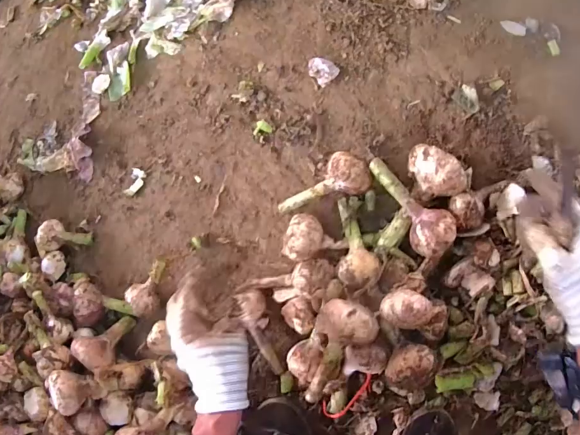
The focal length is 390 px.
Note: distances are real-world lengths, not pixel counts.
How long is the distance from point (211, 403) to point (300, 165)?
0.307m

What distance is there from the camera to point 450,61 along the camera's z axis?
0.460 meters

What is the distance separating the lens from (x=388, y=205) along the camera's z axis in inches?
18.60

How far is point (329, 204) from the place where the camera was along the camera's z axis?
480mm

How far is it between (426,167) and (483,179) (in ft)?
0.357

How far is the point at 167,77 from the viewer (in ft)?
1.784

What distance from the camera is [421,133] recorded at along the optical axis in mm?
470

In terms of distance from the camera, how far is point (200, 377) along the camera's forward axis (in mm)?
326

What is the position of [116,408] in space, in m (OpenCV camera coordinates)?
(-0.229, 0.251, 0.435)

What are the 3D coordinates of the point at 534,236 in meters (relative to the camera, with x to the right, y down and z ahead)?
(0.212, 0.012, 0.290)

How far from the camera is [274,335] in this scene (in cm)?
48.7

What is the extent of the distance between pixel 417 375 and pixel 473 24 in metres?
0.465

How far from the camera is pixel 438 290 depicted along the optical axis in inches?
17.27

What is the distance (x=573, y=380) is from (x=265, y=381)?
0.365m

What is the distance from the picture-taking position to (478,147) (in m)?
0.456

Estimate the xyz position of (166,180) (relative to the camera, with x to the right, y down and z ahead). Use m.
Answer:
(-0.174, -0.054, 0.532)

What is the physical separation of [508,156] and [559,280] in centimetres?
22.6
